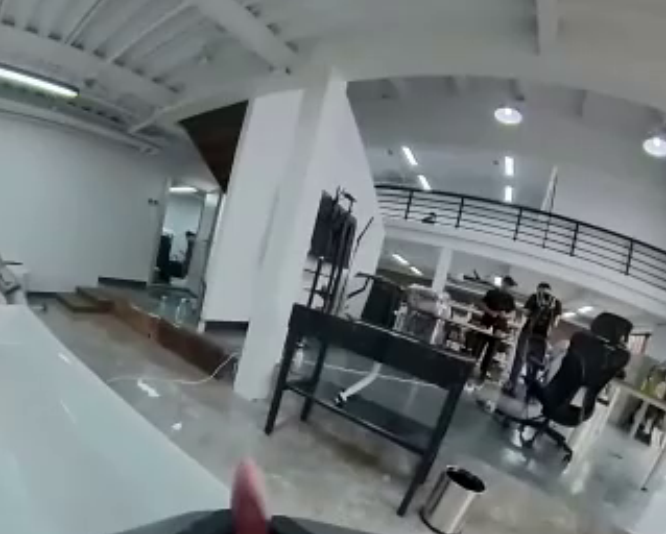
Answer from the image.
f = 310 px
Tell me the distance from the camera to point (103, 290). Tell me briefly. -> The camera sees point (103, 290) at a depth of 3.60 metres.
Could you estimate how far point (3, 130) is from the camera? Answer in a sentence. -> Seen from the camera, point (3, 130) lies at a depth of 2.59 metres.
Between point (337, 217) and point (335, 430), which is at greater depth? Answer in a sentence. -> Looking at point (337, 217) and point (335, 430), the one further back is point (337, 217).
As seen in the photo, which lies farther from the camera: point (176, 76) or point (178, 117)? Answer in a sentence. -> Of point (176, 76) and point (178, 117), the more distant from the viewpoint is point (178, 117).
Distance of point (433, 512) from the lens? Tell me briefly. -> The distance from the camera to point (433, 512) is 1.26 metres.
What's the 3D distance point (103, 290) to point (433, 512)? Tell me briefly. -> Point (103, 290) and point (433, 512) sit about 4.42 metres from each other.
